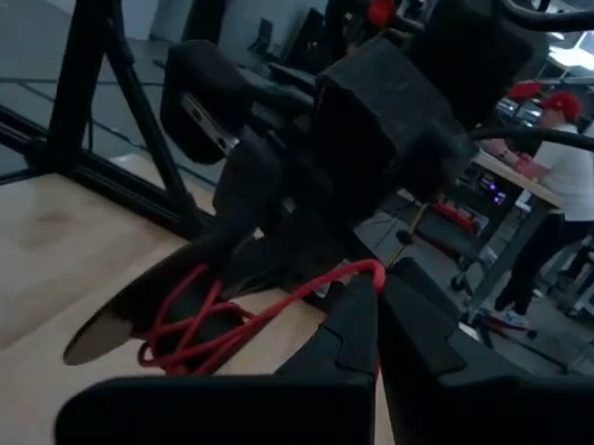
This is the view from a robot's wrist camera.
**I wonder if the point at column 38, row 325 is further away from the camera than the core at column 192, row 328. Answer in JSON.**
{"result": true}

**What's the z-distance of the point at column 503, row 156 from the camera in m? Answer in JSON.**
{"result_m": 2.36}

**What's the 3D distance the core at column 192, row 328 to the point at column 116, row 373 in m? Answer in JSON.**
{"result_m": 0.28}

**How far from the camera would you say the point at column 116, row 373 is in m? Answer in JSON.**
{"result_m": 0.37}

**What's the z-distance of the point at column 521, row 242 from the camera in m? Answer in JSON.**
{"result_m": 2.30}

**How far from the camera would you say the point at column 128, row 136 is in m? Answer in JSON.**
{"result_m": 2.65}

**What's the depth of the point at column 568, row 263 in this frame in m? Answer in JSON.**
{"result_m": 3.44}

**Estimate the camera's range to the point at column 3, row 73. I need it in m. Answer in JSON.**
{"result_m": 2.63}

